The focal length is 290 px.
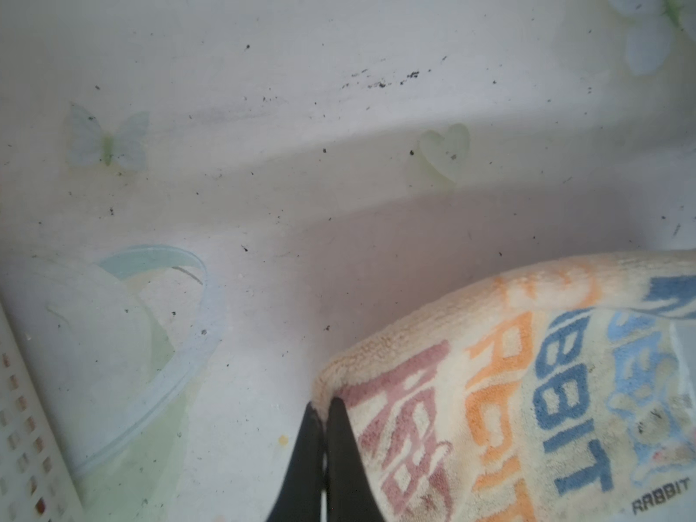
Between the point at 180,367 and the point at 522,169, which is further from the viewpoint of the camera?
the point at 522,169

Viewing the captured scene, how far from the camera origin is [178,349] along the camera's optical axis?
0.163 m

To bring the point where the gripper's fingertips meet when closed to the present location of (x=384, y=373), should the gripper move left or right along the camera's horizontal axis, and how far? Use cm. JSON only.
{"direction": "right", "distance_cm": 2.0}

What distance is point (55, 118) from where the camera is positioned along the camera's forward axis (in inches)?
5.57

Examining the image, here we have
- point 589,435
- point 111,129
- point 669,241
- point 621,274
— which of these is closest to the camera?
point 621,274

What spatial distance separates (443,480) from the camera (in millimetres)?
163

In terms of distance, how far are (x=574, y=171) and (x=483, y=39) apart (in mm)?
101

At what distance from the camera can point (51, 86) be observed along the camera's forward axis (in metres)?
0.140

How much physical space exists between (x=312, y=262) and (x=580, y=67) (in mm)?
213

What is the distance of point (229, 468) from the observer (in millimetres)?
175

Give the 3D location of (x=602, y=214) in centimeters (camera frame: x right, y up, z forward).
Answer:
(17.3, 3.0, 21.4)

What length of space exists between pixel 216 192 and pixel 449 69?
0.518 ft

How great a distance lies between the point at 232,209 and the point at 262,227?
20 mm

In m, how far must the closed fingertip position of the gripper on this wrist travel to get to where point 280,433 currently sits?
0.103

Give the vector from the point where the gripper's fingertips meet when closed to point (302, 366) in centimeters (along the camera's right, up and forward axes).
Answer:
(-2.0, -1.2, 8.4)

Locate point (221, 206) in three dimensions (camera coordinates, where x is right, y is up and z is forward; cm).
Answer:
(-7.3, 2.9, 16.2)

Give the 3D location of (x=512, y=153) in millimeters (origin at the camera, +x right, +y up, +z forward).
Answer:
(106, 65, 196)

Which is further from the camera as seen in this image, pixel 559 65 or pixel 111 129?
pixel 559 65

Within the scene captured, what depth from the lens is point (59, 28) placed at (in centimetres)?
13.9

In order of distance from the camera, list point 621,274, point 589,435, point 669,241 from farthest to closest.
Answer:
point 669,241 → point 589,435 → point 621,274

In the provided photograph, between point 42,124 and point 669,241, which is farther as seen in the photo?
point 669,241

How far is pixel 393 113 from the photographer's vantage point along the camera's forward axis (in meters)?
0.178

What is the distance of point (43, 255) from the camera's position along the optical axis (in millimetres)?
145

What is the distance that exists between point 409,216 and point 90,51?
0.196 m

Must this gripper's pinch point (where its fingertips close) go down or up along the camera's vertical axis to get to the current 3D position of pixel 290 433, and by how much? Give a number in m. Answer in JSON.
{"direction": "down", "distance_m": 0.051}

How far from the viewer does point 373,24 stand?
0.172 m

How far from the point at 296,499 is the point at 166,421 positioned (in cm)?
14.7
